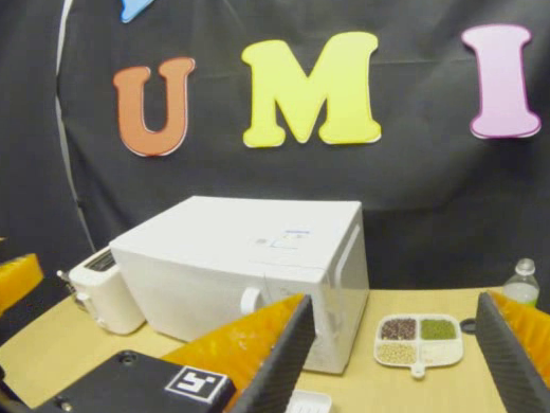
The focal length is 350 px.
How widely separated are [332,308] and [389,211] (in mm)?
426

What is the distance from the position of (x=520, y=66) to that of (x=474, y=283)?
647 millimetres

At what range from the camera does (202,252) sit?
1.763 ft

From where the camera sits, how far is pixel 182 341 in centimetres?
65.5

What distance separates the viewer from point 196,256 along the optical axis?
52.6cm

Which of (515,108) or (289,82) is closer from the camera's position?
(515,108)

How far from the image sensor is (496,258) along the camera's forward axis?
722mm

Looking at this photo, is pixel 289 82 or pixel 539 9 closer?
pixel 539 9

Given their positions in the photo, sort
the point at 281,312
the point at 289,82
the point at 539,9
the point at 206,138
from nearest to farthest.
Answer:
the point at 281,312 → the point at 539,9 → the point at 289,82 → the point at 206,138

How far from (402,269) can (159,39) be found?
41.91 inches

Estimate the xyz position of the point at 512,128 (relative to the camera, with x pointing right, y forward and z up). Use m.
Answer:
(0.526, 0.608, 0.195)

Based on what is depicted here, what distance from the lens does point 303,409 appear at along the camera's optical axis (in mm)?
433

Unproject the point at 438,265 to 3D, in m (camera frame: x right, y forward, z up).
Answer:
(0.413, 0.800, -0.184)

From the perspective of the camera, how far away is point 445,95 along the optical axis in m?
0.67

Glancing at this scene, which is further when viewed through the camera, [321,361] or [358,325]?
[358,325]

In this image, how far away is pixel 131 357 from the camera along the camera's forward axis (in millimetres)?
93

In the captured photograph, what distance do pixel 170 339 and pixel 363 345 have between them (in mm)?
402

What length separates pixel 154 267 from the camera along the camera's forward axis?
0.56 metres

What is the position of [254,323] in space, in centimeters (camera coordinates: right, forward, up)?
(-1.1, 13.4, -5.4)

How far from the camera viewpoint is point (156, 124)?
1.02m

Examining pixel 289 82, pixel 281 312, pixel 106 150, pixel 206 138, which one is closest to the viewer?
pixel 281 312

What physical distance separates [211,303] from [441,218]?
57.7cm

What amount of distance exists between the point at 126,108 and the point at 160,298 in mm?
776
